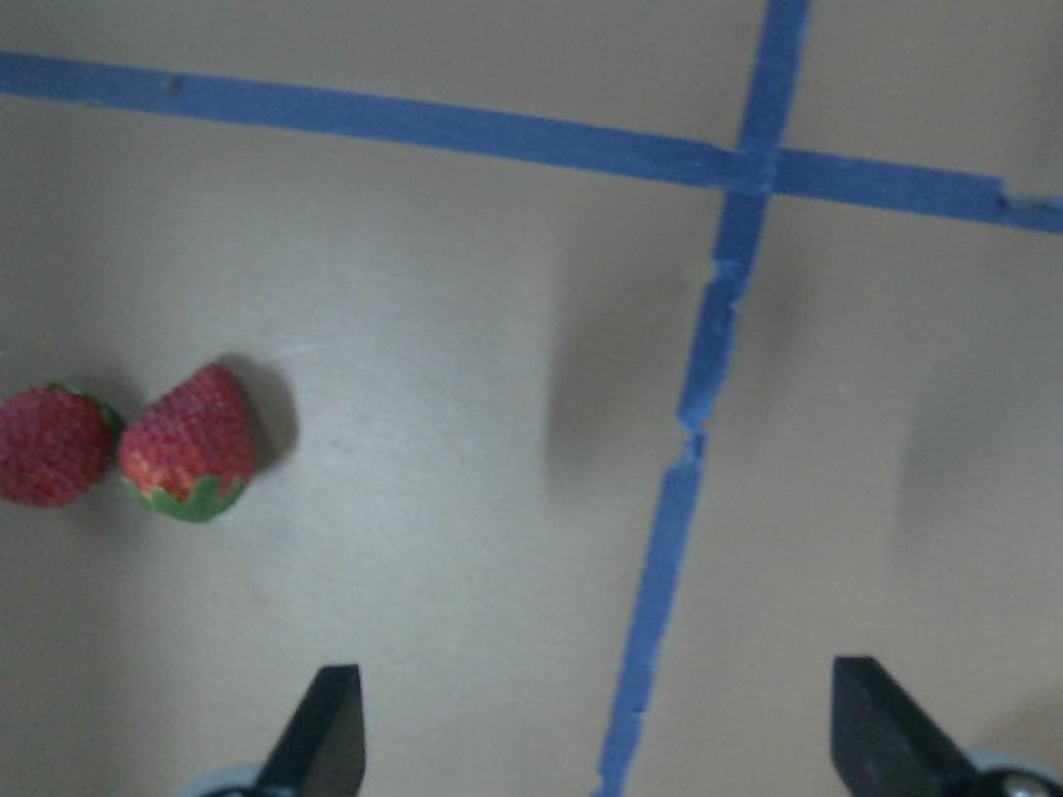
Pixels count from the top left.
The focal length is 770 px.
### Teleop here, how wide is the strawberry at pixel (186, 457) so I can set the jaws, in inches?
My estimate is 1.2 inches.

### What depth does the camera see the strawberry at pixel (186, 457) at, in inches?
Approximately 7.2 inches.

